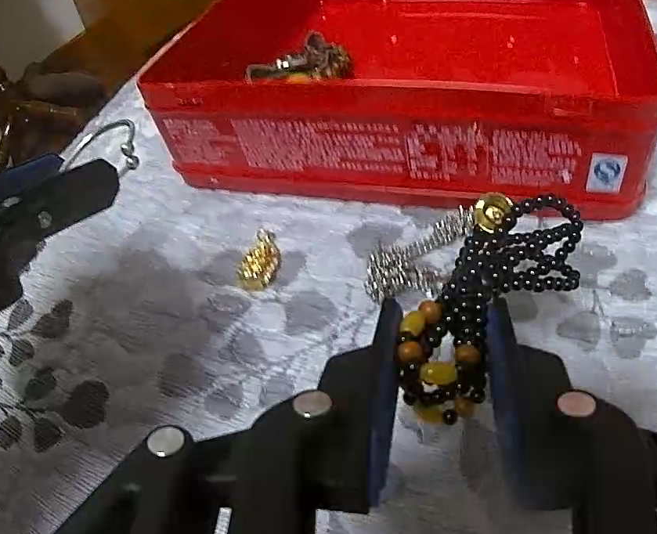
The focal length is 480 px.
1. What's the depth of the gold pendant seen at [259, 268] in this frame? Measure in cm.
21.6
2. I need to know if the tin seen at [412, 147] is closer than 10 centimetres to the camera. Return a boolean.
False
3. Compute the depth of pixel [162, 347] in camera coordinates. Measure in cm.
20.8
4. Depth-wise, which is further back, pixel [520, 395] or pixel [351, 48]?
pixel [351, 48]
